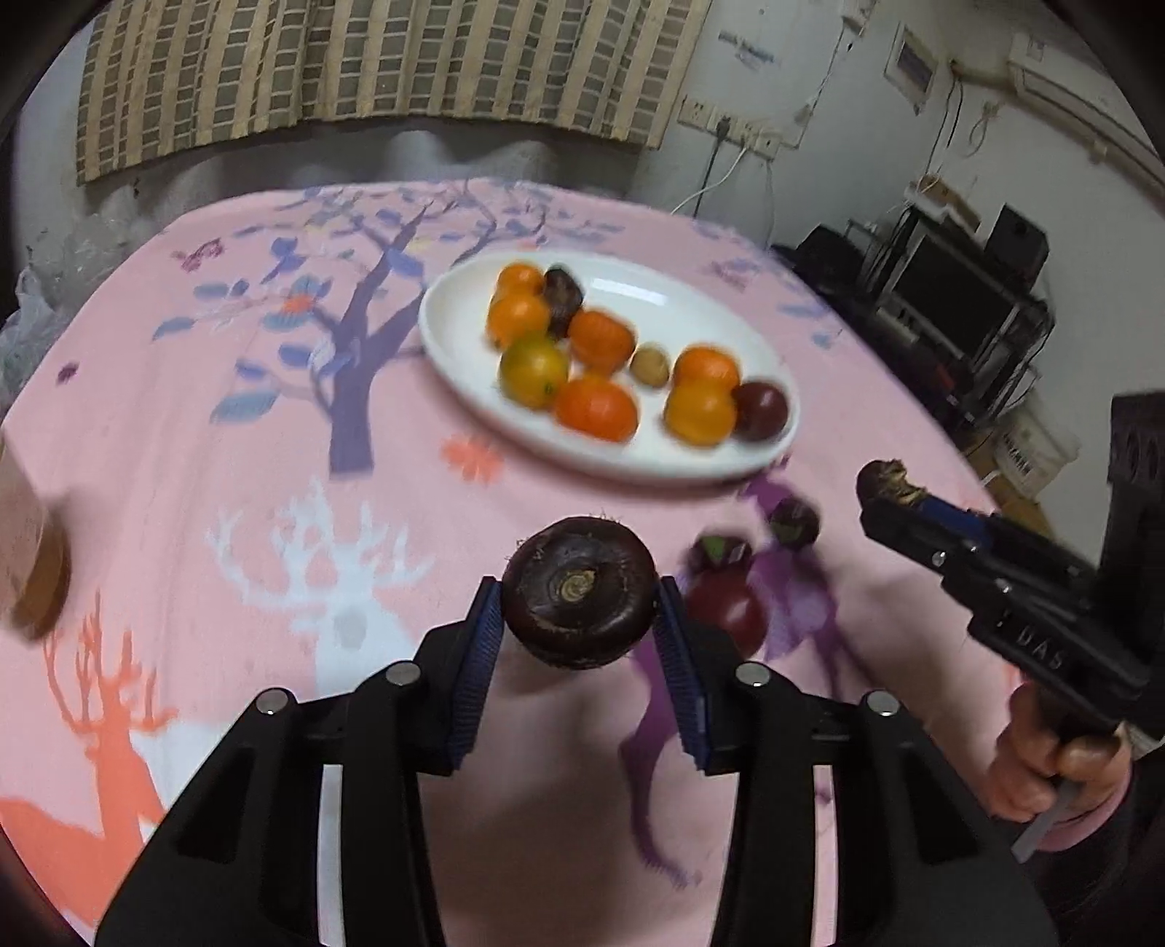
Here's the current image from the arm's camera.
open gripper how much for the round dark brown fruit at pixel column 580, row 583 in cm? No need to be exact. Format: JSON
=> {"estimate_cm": 4}
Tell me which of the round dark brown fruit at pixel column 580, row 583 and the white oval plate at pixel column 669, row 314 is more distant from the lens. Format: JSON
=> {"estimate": "white oval plate"}
